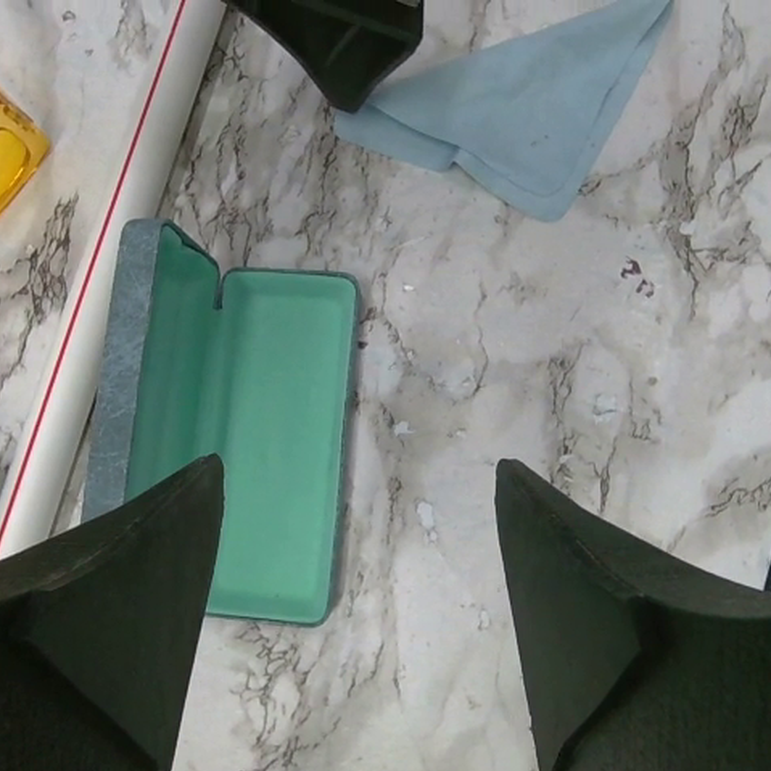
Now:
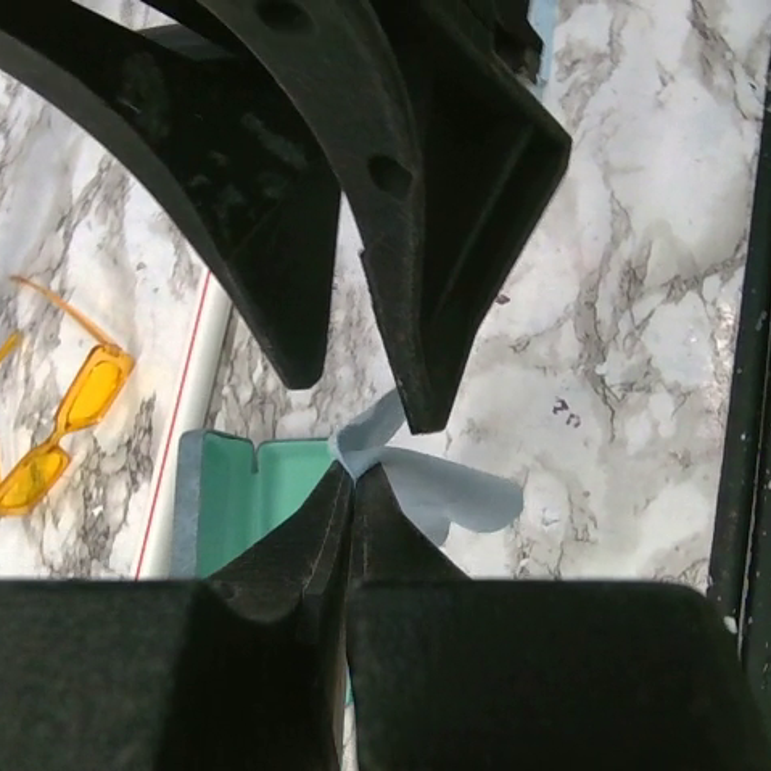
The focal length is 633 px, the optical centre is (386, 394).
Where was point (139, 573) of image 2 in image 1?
[38, 430]
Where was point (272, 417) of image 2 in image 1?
[245, 242]
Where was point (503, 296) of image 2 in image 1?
[571, 121]
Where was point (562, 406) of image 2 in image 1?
[633, 269]
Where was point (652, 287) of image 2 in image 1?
[762, 134]
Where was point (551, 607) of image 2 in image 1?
on the gripper
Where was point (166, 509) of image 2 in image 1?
[85, 345]
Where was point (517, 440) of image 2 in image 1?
[572, 305]
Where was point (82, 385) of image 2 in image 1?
out of view
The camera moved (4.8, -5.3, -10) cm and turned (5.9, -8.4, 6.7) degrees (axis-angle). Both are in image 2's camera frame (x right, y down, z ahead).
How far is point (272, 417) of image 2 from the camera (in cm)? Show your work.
Match in image 1: (245, 242)
Lens distortion: small
Without the rotation = (245, 242) rotated by (-5.9, 8.4, -6.7) degrees = (329, 323)
Parallax in y = 323 - 417 = -94 px
Pixels from centre = 323 - 394 = -71 px
Depth = (focal length · move down - pixels from centre · move ahead) / parallax = (633 · (-5.3) - (-71) · (-10)) / (-94) = (-3354.9 - 710) / (-94) = -4064.9 / (-94) = 43.2 cm
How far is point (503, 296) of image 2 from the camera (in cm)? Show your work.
Match in image 1: (571, 121)
Lens distortion: small
Without the rotation = (571, 121) rotated by (-5.9, 8.4, -6.7) degrees = (636, 159)
Parallax in y = 159 - 296 = -137 px
Pixels from centre = 159 - 394 = -235 px
Depth = (focal length · move down - pixels from centre · move ahead) / parallax = (633 · (-5.3) - (-235) · (-10)) / (-137) = (-3354.9 - 2350) / (-137) = -5704.9 / (-137) = 41.6 cm
